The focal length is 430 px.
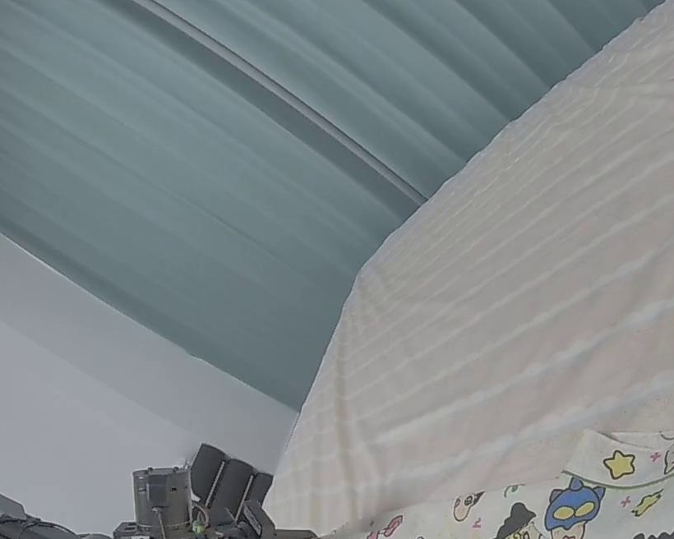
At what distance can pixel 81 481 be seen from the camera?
195.2 centimetres

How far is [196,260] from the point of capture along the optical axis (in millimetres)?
2111

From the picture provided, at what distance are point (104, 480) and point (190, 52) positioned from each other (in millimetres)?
1997

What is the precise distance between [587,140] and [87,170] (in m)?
2.081

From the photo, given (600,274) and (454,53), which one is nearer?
(600,274)

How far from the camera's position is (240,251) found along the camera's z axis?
2.011m

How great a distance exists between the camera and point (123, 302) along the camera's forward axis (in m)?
2.435

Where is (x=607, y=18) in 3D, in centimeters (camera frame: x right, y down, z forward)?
(73.3, -81.0, 107.6)

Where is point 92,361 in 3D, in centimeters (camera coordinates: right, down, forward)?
(-136.8, 42.9, 225.4)

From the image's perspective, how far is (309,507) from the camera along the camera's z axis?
0.691m

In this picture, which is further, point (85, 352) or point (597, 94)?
point (85, 352)

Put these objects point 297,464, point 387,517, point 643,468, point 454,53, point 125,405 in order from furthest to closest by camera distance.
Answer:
point 125,405 > point 454,53 > point 297,464 > point 387,517 > point 643,468

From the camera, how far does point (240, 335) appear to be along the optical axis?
2.334 m

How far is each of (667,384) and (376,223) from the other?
4.930 feet

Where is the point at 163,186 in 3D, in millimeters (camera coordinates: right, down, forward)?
(-762, -382, 1924)

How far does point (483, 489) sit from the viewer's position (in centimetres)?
34.5

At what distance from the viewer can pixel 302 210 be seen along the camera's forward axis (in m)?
1.796

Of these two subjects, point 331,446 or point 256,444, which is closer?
point 331,446

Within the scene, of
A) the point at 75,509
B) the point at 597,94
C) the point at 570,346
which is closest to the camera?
the point at 570,346

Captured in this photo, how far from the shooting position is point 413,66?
1368 mm

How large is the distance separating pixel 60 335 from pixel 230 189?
133.4cm

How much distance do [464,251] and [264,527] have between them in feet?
1.986

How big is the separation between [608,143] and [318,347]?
1835mm
